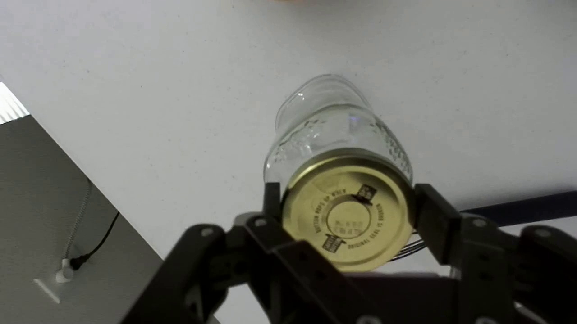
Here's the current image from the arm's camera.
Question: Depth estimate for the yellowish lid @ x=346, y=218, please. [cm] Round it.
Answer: roughly 16 centimeters

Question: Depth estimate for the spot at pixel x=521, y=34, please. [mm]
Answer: roughly 279 millimeters

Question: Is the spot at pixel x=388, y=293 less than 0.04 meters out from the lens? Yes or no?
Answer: no

